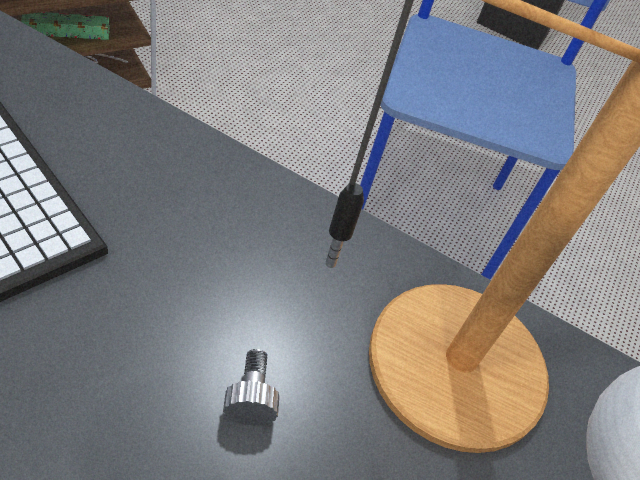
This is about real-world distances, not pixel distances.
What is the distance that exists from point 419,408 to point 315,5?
7.353 ft

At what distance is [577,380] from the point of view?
561 mm

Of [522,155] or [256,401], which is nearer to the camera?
[256,401]

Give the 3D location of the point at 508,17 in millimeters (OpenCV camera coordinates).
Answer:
(716, -845, 2558)

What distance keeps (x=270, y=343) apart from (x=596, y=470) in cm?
31.6

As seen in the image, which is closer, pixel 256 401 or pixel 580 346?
pixel 256 401

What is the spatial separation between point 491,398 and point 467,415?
27 millimetres

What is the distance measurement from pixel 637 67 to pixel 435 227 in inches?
62.40

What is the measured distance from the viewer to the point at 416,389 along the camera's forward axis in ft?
1.679

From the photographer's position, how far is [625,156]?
0.351 metres

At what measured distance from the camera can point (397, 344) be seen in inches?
21.03

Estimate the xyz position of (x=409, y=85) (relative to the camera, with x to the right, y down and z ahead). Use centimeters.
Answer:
(20.2, -34.8, 151.8)

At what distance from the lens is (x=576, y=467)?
510 mm

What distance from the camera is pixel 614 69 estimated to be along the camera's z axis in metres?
2.606

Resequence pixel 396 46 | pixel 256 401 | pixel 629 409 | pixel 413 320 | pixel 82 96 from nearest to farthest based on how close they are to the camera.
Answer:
pixel 629 409 → pixel 396 46 → pixel 256 401 → pixel 413 320 → pixel 82 96

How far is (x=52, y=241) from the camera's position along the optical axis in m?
0.533

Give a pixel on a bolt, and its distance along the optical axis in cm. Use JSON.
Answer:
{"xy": [252, 394], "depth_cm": 45.9}

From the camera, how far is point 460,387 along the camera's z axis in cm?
52.0
